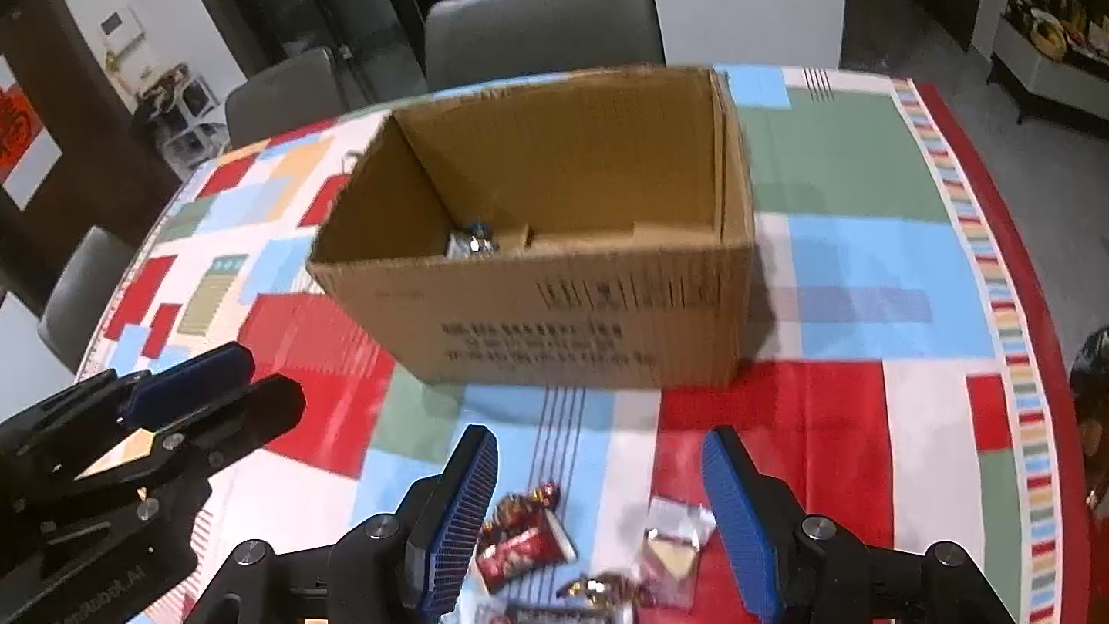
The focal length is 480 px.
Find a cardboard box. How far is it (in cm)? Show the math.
Position in the image: (611, 184)
Edge pixels: (530, 83), (530, 383)
Apparent size = 383 - 83 = 300 px
True size: about 19.7 cm
Depth = focal length * true size / apparent size = 480 * 19.7 / 300 = 31.5 cm
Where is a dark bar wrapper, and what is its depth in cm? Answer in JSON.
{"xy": [534, 543], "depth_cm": 25.5}
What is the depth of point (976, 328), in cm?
28.4
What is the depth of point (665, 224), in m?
0.375
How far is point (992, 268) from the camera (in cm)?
30.7
